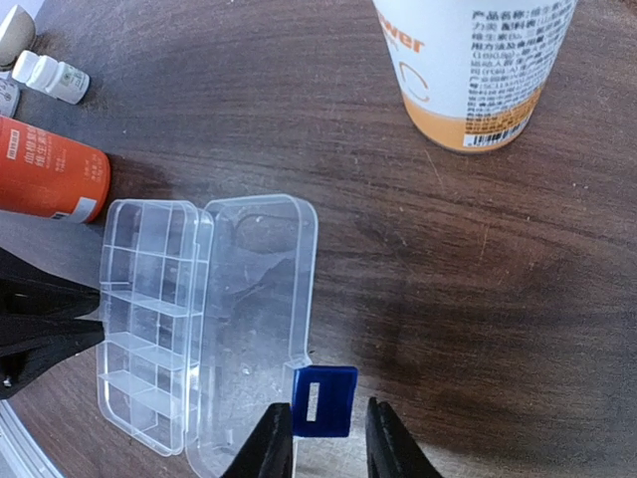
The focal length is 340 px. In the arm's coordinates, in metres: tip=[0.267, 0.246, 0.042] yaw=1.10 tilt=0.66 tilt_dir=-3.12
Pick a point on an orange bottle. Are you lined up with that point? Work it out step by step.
Orange bottle: at (45, 169)
Going straight down, the gripper lands at: (332, 413)
Offset right in the image: about -0.158 m
Offset up in the image: about 0.100 m
Image right, in the arm's axes = (cos(yaw), sin(yaw)) = (cos(1.10), sin(1.10)) = (0.454, 0.891)
Image up, in the arm's axes = (-sin(yaw), cos(yaw)) = (-0.891, 0.454)
Move = offset right * image right + offset up * image up = -0.158 * (0.454, 0.891) + 0.100 * (-0.891, 0.454) = (-0.161, -0.095) m
New position = tip + move = (0.267, 0.246) + (-0.161, -0.095) = (0.106, 0.151) m
Length of the move = sqrt((-0.161)^2 + (-0.095)^2) = 0.187 m
Lined up (within 0.02 m)? 0.187 >= 0.02, so no
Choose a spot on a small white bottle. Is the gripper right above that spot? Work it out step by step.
Small white bottle: at (55, 78)
Going straight down, the gripper lands at: (332, 413)
Offset right in the image: about -0.229 m
Offset up in the image: about 0.200 m
Image right, in the arm's axes = (cos(yaw), sin(yaw)) = (cos(1.10), sin(1.10)) = (0.454, 0.891)
Image up, in the arm's axes = (-sin(yaw), cos(yaw)) = (-0.891, 0.454)
Move = offset right * image right + offset up * image up = -0.229 * (0.454, 0.891) + 0.200 * (-0.891, 0.454) = (-0.282, -0.113) m
New position = tip + move = (0.267, 0.246) + (-0.282, -0.113) = (-0.015, 0.133) m
Length of the move = sqrt((-0.282)^2 + (-0.113)^2) = 0.304 m
Lined up (within 0.02 m)? 0.304 >= 0.02, so no
